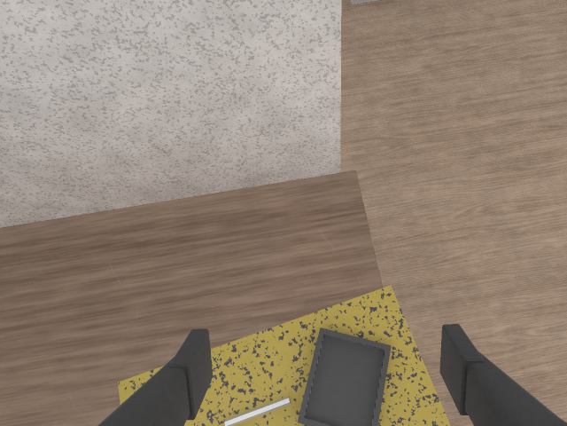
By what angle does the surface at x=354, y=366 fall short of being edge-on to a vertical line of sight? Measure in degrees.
90
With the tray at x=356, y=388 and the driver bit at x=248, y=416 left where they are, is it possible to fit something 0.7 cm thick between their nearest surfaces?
yes
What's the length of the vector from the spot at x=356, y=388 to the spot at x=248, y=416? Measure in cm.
12.5
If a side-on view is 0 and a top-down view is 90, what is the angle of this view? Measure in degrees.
64
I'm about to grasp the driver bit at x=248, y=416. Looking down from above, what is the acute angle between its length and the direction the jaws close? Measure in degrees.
18
